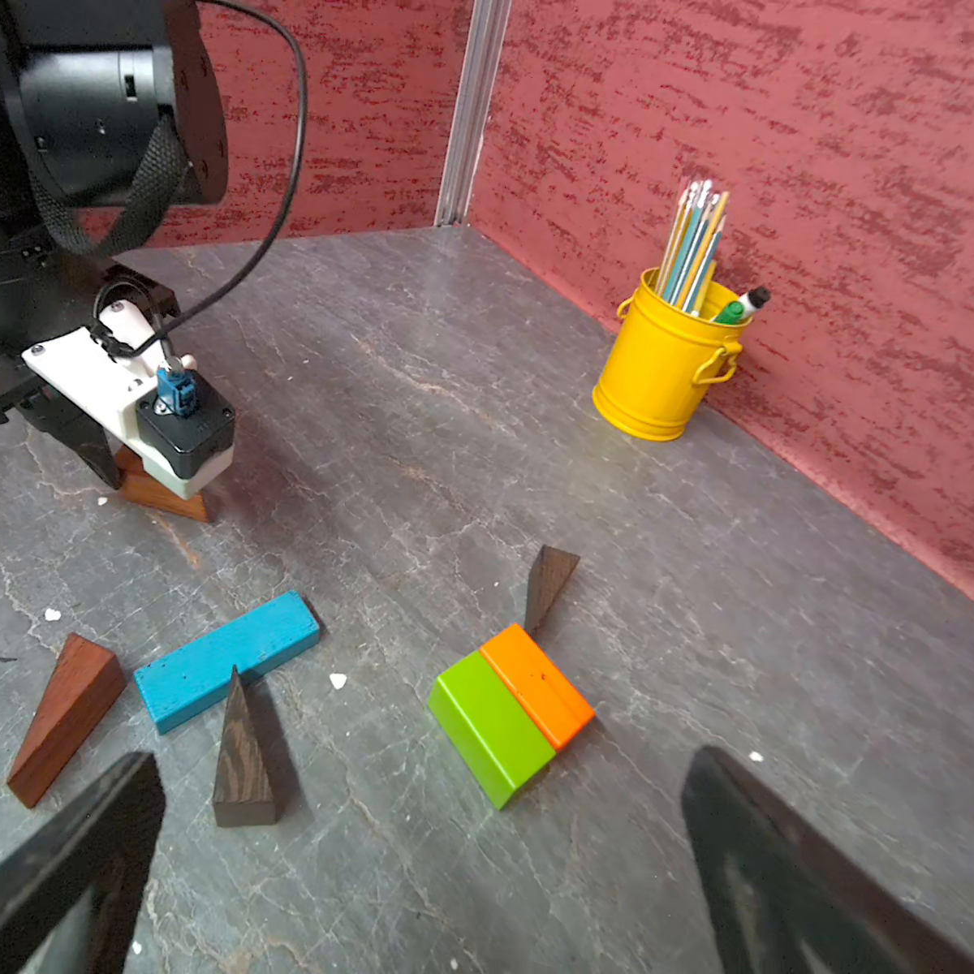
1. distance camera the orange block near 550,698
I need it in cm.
about 28.2 centimeters
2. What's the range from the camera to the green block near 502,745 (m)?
about 0.262 meters
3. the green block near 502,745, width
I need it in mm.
about 37 millimeters
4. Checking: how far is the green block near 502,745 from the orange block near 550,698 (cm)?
about 3.7 centimeters
